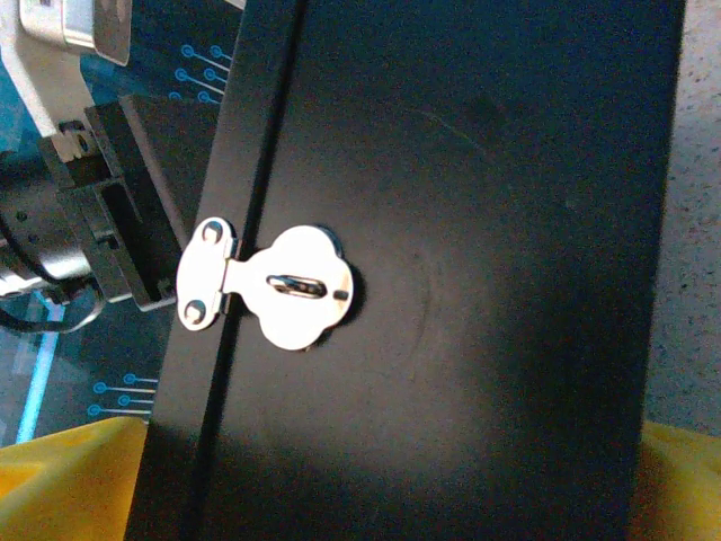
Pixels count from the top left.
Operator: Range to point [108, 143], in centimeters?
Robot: Approx. 12.6 centimeters
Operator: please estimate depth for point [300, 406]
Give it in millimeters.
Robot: Approx. 76 millimeters
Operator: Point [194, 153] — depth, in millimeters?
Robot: Approx. 129 millimeters
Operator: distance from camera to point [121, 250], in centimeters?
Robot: Approx. 13.7 centimeters
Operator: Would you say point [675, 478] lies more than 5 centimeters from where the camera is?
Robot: Yes
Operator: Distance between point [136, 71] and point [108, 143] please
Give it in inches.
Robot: Approx. 24.7 inches
